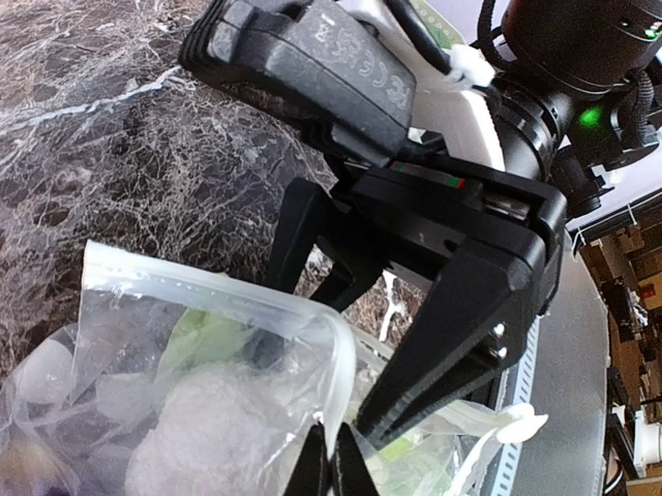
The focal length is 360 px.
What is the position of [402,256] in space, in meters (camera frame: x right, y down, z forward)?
(0.035, 0.003, 0.153)

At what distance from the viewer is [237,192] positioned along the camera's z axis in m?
0.212

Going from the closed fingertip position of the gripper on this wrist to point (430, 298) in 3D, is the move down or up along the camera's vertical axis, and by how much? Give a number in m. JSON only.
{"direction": "up", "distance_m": 0.041}

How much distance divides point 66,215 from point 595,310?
87.2 centimetres

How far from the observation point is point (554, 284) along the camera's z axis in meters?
0.114

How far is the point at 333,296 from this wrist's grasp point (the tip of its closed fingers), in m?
0.081

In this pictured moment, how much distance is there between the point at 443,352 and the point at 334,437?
3.6cm

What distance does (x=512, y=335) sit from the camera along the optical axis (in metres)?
0.101

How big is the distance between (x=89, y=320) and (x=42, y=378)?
0.115 ft

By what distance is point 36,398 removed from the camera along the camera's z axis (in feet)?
0.348

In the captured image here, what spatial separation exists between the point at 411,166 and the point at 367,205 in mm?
21

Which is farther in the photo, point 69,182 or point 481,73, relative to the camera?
point 69,182

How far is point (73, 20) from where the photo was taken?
0.178 m

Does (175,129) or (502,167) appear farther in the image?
(175,129)

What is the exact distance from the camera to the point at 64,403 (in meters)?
0.112

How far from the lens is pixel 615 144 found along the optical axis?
13.2cm

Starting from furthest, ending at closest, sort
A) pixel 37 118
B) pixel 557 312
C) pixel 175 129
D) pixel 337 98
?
pixel 557 312, pixel 175 129, pixel 37 118, pixel 337 98

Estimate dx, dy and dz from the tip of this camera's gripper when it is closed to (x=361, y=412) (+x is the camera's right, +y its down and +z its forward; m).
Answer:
(0.009, -0.006, 0.004)

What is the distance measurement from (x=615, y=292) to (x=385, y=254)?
3.680 m

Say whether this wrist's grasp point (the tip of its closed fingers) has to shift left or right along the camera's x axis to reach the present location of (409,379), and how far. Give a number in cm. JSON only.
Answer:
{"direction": "right", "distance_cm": 2.1}

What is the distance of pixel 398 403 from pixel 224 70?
0.095m

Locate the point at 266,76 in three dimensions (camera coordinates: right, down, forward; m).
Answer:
(-0.010, -0.032, 0.061)

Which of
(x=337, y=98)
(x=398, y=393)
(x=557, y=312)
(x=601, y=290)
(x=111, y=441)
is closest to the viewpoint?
(x=337, y=98)

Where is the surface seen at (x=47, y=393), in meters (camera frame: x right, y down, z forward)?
(-0.116, 0.060, 0.109)

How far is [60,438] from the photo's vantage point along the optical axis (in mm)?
105

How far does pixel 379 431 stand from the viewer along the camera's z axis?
0.318 feet

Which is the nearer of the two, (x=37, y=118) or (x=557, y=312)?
(x=37, y=118)
